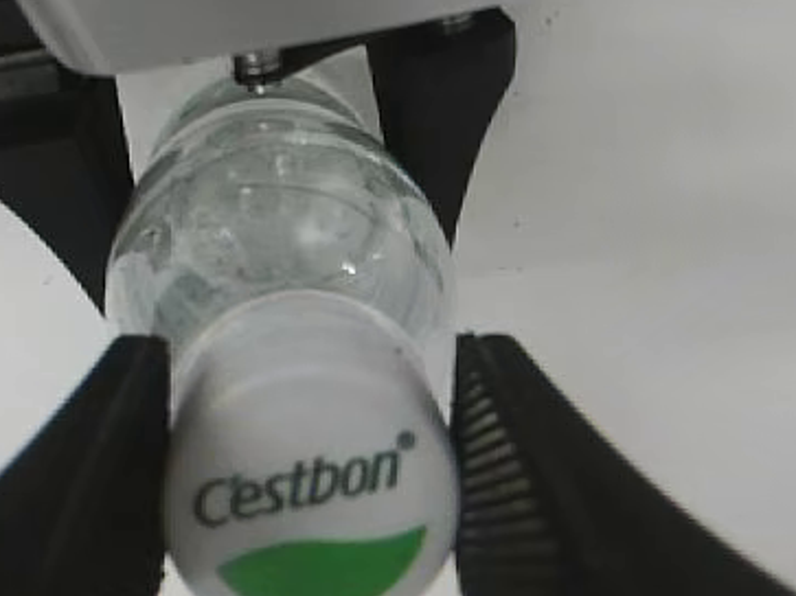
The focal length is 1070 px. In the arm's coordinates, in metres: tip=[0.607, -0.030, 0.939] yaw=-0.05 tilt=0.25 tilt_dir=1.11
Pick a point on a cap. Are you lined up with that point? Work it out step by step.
Cap: pixel (303, 498)
Going straight down, the gripper lands at: (316, 417)
Gap right in the picture ≈ -0.003 m
Gap up in the picture ≈ 0.001 m
Picture right, in the arm's axes = (cos(yaw), sin(yaw)) = (cos(-0.05), sin(-0.05)) = (0.999, -0.050)
Picture up, in the arm's axes = (-sin(yaw), cos(yaw)) = (0.050, 0.999)
Move = gap right × picture right + gap up × picture up = -0.003 × (0.999, -0.050) + 0.001 × (0.050, 0.999) = (-0.003, 0.001) m
Target = tip + move = (0.607, -0.030) + (-0.003, 0.001) = (0.604, -0.029) m
Length of the move = √((-0.003)² + 0.001²) = 0.003 m
Lined up (within 0.02 m)? 0.003 < 0.02, so yes
